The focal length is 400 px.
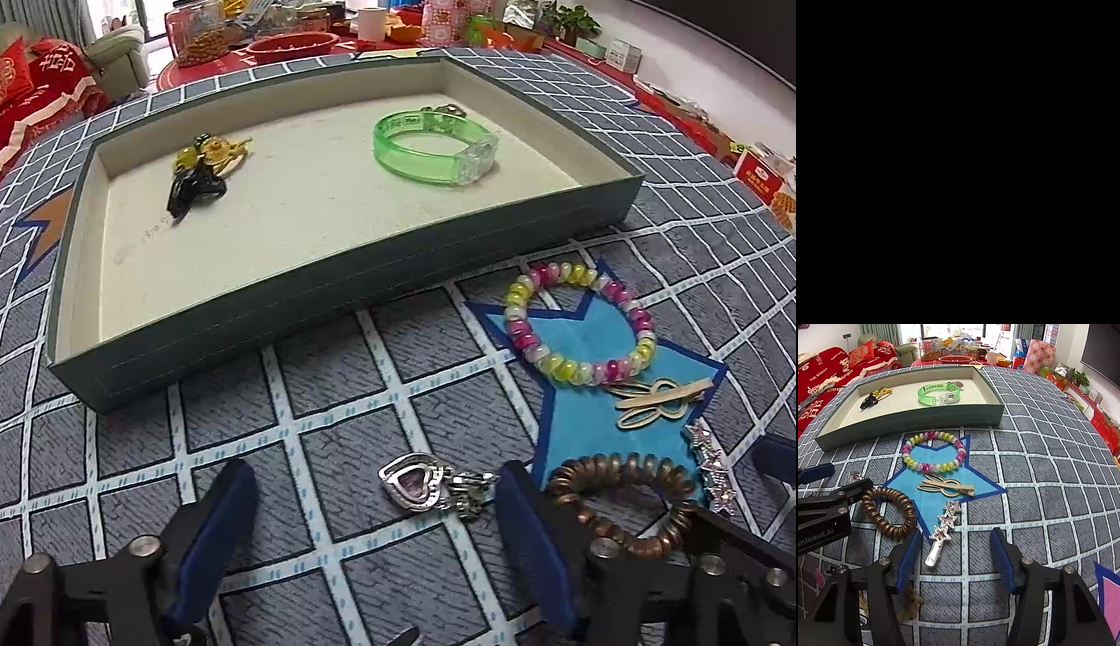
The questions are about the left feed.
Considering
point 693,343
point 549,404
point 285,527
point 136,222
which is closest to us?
point 285,527

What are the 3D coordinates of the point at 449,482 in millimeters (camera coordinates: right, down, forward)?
(16, 49, 117)

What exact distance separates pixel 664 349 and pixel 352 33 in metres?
1.153

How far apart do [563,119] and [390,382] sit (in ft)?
0.686

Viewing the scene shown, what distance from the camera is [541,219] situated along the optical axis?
0.552 ft

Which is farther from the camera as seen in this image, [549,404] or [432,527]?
[549,404]

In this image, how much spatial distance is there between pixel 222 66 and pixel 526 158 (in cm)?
90.4

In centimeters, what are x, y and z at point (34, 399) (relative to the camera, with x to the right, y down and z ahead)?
(-15.9, 2.9, 12.2)

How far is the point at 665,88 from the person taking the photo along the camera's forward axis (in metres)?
1.458

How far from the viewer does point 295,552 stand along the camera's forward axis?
0.102 meters

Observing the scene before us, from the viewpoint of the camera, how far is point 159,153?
0.236m

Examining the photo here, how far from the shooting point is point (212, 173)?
19.5cm

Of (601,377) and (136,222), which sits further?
(136,222)

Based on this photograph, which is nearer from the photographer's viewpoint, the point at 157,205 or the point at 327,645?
the point at 327,645

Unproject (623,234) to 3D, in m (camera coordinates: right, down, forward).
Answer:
(0.130, -0.053, 0.204)

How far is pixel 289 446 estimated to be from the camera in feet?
0.400

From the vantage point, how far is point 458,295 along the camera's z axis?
16.6 cm

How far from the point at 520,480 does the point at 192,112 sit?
29.3cm

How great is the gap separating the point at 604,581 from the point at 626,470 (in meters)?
0.066

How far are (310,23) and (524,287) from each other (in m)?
1.107

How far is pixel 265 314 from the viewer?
131 mm

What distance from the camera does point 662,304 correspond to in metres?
0.174

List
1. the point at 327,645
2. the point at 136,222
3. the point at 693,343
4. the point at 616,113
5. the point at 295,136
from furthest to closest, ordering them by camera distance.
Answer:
the point at 616,113 > the point at 295,136 > the point at 136,222 > the point at 693,343 > the point at 327,645
